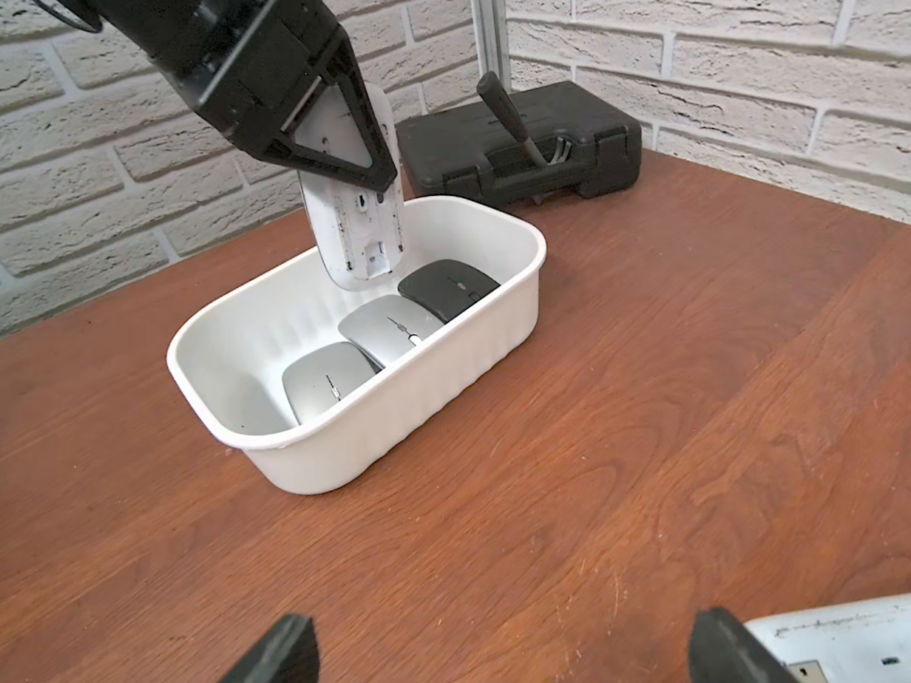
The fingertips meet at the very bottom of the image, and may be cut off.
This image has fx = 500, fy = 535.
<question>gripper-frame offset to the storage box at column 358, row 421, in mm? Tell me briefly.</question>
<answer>You'd move 84 millimetres left, 64 millimetres down and 169 millimetres forward.</answer>
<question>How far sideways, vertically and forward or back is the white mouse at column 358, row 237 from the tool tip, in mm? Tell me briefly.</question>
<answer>Roughly 100 millimetres left, 8 millimetres up and 264 millimetres forward.</answer>
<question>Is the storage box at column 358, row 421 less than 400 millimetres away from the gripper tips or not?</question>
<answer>yes</answer>
